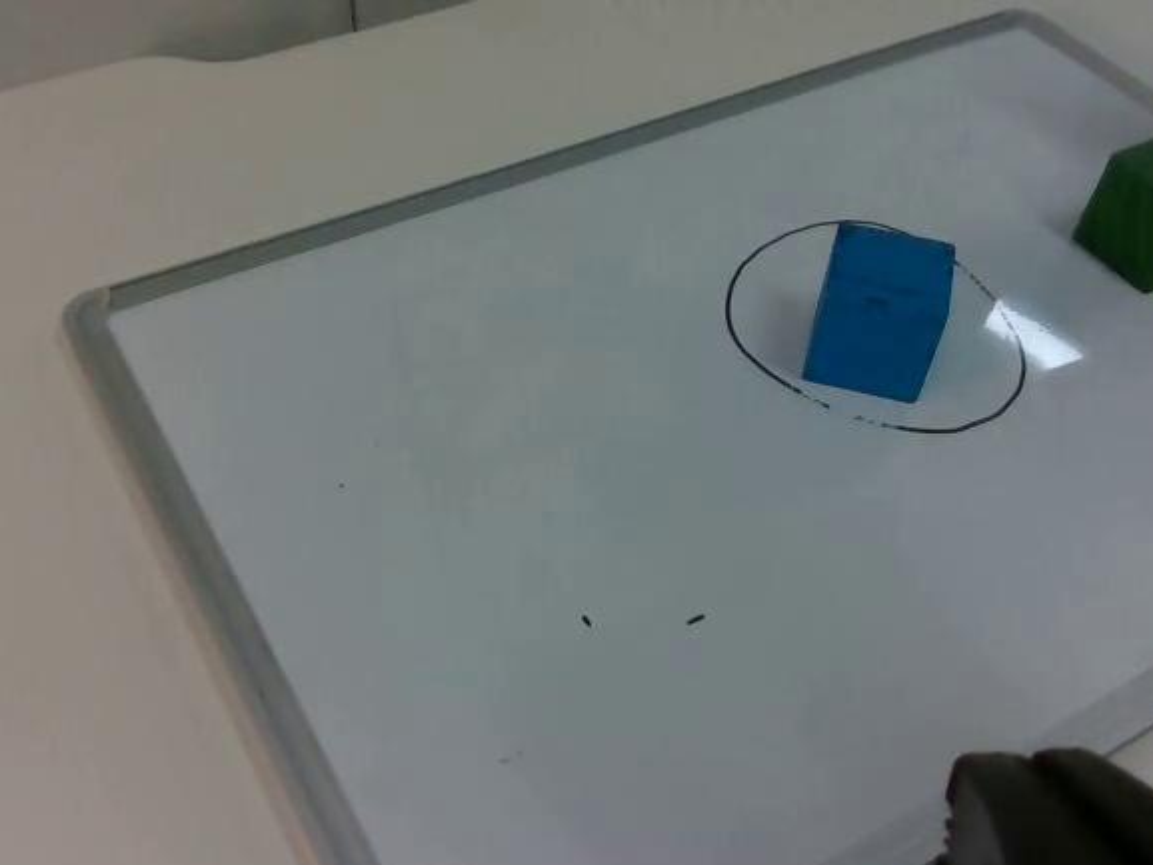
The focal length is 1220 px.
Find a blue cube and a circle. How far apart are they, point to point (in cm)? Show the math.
Blue cube: at (876, 312), depth ≈ 49.4 cm
Circle: at (762, 360), depth ≈ 54.6 cm
Difference in the image plane ≈ 3.9 cm
Depth difference = 54.6 - 49.4 = 5.2 cm
Distance = √(difference in the image plane² + depth difference²) = √(3.9² + 5.2²) = 6.5 cm
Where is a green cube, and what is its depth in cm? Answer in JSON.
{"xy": [1138, 210], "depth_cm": 56.7}
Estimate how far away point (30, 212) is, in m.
0.599
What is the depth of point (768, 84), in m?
0.690
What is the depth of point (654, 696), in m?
0.433
